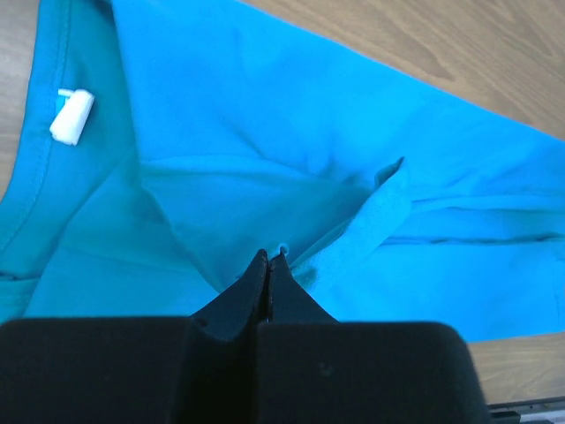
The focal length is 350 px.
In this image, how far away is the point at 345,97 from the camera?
24.4 centimetres

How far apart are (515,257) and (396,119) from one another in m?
0.240

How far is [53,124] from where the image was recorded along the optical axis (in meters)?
0.162

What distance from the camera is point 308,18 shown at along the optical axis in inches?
8.86

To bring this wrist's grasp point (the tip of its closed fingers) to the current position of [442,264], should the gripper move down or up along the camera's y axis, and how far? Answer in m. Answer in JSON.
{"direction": "down", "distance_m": 0.027}

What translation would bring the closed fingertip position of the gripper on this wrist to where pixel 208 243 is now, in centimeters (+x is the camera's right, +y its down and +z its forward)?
(-4.0, -0.2, 6.3)

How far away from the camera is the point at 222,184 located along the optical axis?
0.689 feet

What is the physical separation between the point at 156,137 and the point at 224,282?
0.315 ft

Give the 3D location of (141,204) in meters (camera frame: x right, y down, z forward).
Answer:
(-0.080, -0.007, 0.194)

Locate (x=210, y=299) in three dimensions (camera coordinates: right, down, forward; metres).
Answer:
(-0.047, 0.053, 0.219)

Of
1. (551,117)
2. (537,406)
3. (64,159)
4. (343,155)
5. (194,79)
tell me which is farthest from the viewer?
(537,406)

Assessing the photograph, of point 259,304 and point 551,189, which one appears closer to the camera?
point 259,304

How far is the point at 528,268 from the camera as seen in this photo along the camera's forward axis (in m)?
0.400

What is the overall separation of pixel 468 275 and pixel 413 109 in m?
0.182

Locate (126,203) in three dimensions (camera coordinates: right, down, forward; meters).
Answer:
(-0.087, -0.007, 0.190)

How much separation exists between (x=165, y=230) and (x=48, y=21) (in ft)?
0.381

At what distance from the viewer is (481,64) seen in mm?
310

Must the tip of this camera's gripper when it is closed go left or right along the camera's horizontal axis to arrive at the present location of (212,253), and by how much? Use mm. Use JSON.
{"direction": "left", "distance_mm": 39}

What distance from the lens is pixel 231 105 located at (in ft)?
0.686

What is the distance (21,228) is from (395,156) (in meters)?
0.248

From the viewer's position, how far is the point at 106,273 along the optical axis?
191 millimetres

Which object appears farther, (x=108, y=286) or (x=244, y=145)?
(x=244, y=145)

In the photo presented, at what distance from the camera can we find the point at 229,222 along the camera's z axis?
0.215 metres

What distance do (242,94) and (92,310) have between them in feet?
0.496

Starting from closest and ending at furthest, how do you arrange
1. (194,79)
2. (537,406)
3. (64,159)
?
(64,159)
(194,79)
(537,406)

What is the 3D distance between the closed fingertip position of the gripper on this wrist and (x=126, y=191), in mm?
96

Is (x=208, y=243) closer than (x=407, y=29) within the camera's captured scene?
Yes
